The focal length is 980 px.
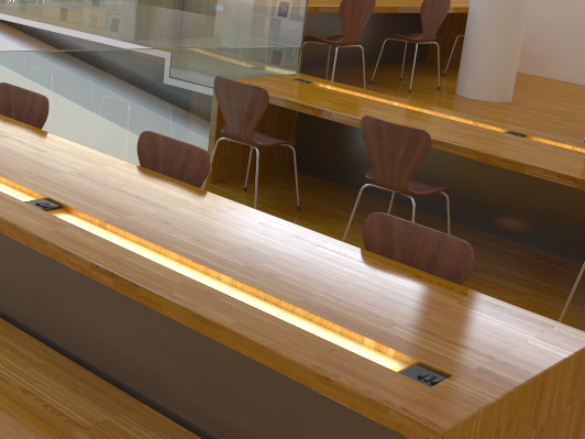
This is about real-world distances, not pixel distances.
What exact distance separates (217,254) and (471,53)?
16.3 ft

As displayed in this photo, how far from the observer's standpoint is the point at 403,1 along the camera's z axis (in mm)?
7798

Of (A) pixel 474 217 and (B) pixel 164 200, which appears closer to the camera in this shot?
(B) pixel 164 200

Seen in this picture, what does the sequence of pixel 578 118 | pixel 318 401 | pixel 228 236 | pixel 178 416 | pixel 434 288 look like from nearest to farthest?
pixel 318 401
pixel 178 416
pixel 434 288
pixel 228 236
pixel 578 118

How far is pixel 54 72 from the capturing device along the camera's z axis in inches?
191

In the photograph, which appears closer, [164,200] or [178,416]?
[178,416]

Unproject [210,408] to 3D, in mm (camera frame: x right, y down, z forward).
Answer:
(-201, 462, 2391)

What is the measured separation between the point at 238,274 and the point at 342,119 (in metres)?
2.47

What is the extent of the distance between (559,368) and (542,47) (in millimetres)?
7072

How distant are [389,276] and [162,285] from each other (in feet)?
2.17

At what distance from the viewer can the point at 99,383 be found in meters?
2.61

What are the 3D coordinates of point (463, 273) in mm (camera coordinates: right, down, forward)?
(494, 155, 2842)

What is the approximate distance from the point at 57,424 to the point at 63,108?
2.83 metres

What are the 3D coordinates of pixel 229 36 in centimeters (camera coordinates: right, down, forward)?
(-42, -120, 637)

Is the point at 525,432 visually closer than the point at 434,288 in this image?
Yes

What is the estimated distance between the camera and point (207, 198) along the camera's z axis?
3.27 metres

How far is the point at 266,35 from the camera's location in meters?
6.19

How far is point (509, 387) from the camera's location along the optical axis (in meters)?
2.16

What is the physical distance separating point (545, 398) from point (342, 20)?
4488 millimetres

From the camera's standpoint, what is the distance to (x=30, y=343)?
2781mm

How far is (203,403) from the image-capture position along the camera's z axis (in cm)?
240

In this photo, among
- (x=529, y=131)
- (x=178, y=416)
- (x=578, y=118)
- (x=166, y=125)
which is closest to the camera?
(x=178, y=416)

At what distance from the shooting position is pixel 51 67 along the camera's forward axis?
4.82 metres
